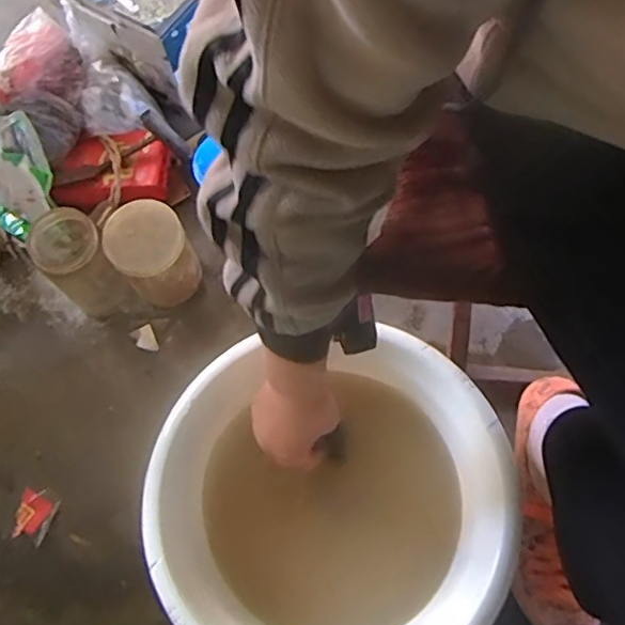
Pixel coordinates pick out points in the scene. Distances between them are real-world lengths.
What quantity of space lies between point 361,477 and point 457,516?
10.9cm

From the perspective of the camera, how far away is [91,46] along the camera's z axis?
0.804 meters

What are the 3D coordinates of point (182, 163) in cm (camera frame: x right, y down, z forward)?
(-17.3, -19.7, 80.3)

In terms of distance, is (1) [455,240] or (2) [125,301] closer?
(1) [455,240]

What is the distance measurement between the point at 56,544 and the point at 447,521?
0.405m

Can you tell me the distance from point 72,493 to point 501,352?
50.4 cm

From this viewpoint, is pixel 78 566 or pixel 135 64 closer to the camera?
pixel 78 566

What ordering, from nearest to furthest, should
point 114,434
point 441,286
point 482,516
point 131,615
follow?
point 441,286
point 482,516
point 131,615
point 114,434

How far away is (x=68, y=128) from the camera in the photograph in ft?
2.502

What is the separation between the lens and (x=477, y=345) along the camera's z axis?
70.9cm

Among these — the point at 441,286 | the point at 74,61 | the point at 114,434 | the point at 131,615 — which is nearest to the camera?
the point at 441,286

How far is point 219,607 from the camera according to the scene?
0.500m

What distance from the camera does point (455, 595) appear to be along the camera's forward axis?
0.508m

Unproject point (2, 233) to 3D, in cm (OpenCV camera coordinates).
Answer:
(-39.3, -10.0, 76.7)

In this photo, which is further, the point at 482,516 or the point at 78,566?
the point at 78,566

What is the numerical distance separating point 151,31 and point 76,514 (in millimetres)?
560

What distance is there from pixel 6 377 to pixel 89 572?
0.244 meters

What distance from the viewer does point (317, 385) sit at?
514 millimetres

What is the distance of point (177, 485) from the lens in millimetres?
542

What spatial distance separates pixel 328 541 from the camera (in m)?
0.631

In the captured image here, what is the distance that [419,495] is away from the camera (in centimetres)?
65.4

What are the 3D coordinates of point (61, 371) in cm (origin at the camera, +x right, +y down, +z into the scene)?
(-29.3, 6.9, 70.6)

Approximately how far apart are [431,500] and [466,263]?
12.94 inches
